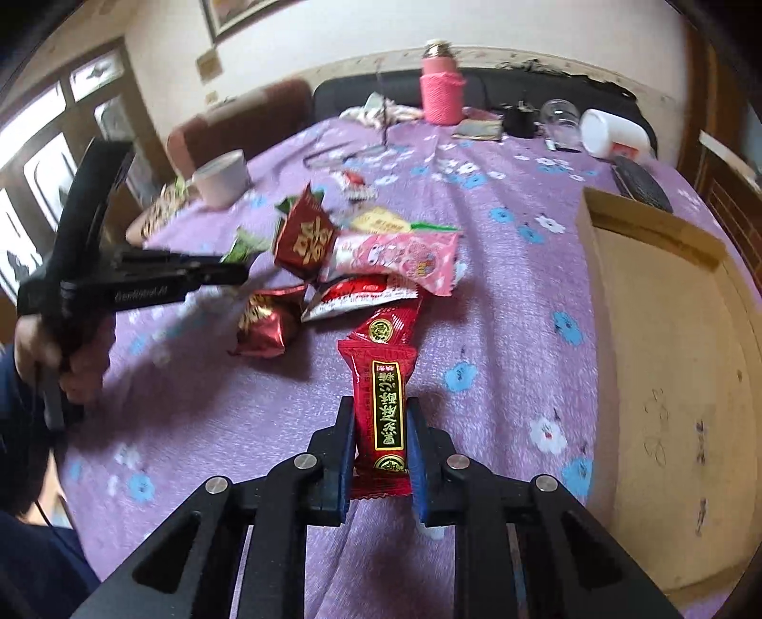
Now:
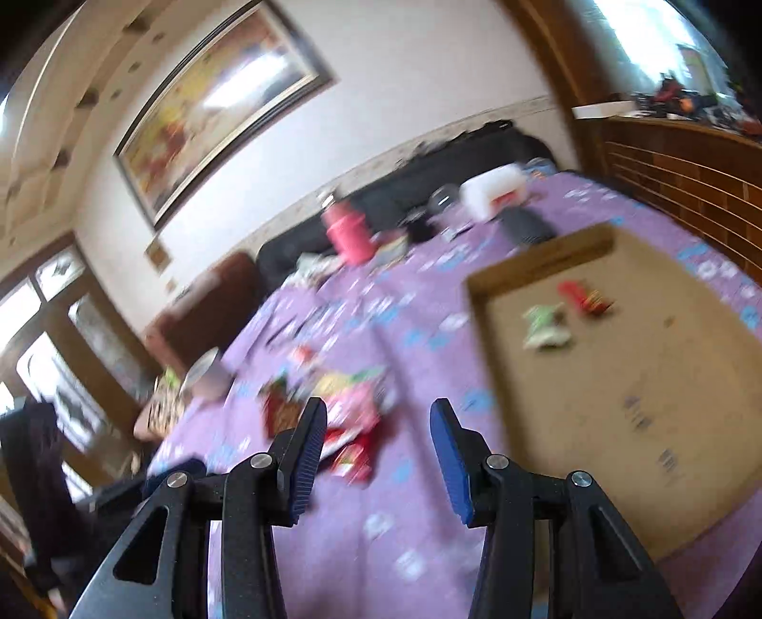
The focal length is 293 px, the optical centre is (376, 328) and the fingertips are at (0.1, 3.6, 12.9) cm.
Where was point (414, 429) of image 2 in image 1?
[486, 322]
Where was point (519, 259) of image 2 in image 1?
[646, 209]
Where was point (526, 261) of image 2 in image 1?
[650, 216]
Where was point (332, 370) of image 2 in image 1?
[383, 208]
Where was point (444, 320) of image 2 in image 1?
[540, 217]
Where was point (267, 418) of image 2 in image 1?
[284, 233]
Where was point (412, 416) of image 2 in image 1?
[486, 304]
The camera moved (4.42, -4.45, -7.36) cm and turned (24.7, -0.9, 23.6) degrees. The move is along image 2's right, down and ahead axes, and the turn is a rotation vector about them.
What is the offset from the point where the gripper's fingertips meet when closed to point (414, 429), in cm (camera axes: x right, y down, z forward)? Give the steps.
Match in image 1: (486, 322)
Lens distortion: small
Without the rotation = (486, 322) rotated by (-24.7, 0.9, -23.6) degrees = (512, 402)
Shift in x = 512 − 414 = 98 px
Pixels from centre = 512 − 376 = 136 px
Depth = (focal length × move right − pixels from centre × move ahead) / shift = (293 × 4.42 − 136 × (-7.36)) / 98 = (1295.06 − (-1000.96)) / 98 = 2296.02 / 98 = 23.4 cm
Right of the camera ≈ 3.2 cm
Down from the camera ≈ 8.5 cm
From the fingertips = (right, down, depth) − fingertips = (3.2, 8.5, 23.4) − (0.1, 3.6, 12.9) = (3.1, 4.9, 10.5) cm
If I closed now, would that point be between the fingertips? no
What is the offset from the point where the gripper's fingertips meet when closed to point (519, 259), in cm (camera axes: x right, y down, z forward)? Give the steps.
Match in image 1: (646, 209)
Lens distortion: too large to triangulate
Estimated depth ≈ 29.3 cm
Right of the camera ≈ 16.0 cm
Down from the camera ≈ -7.8 cm
From the fingertips = (right, down, depth) − fingertips = (16.0, -7.8, 29.3) − (0.1, 3.6, 12.9) = (15.9, -11.4, 16.4) cm
If I closed now, would that point be between the fingertips? no
